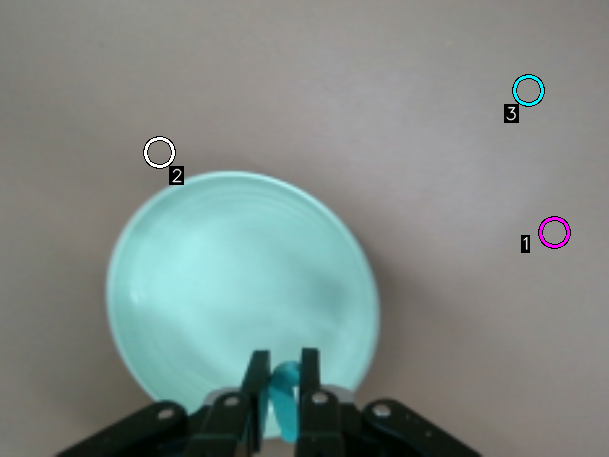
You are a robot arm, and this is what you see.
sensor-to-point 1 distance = 25 cm
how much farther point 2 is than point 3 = 4 cm
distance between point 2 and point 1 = 29 cm
